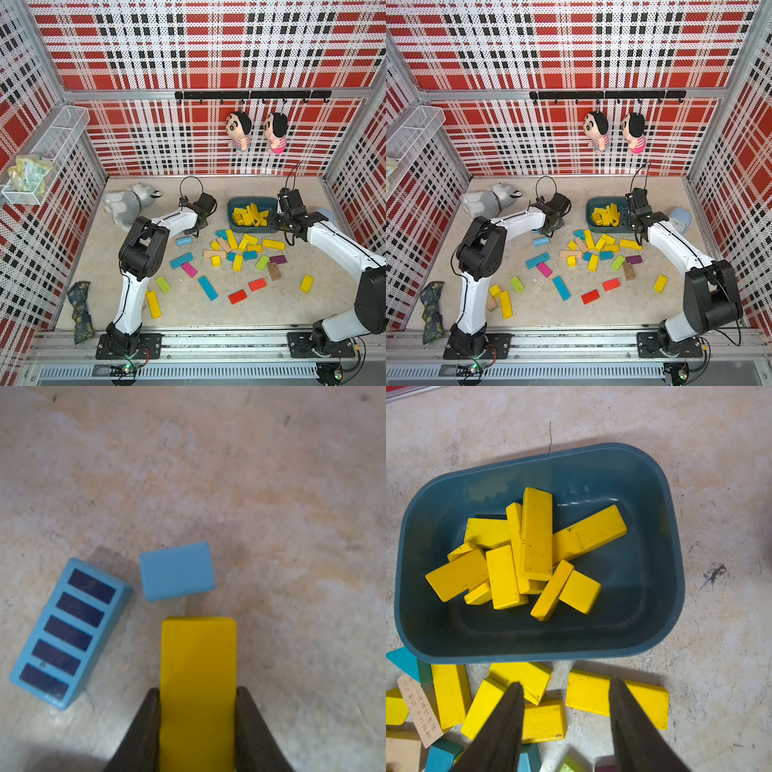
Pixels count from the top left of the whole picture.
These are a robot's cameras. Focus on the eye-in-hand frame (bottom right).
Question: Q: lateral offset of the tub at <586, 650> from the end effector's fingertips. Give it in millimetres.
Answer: The lateral move that lines the hand up with the tub at <586, 650> is 16 mm right.

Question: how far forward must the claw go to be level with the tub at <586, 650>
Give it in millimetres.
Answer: Measured along the approach axis, the fingertips are short of the tub at <586, 650> by 58 mm.

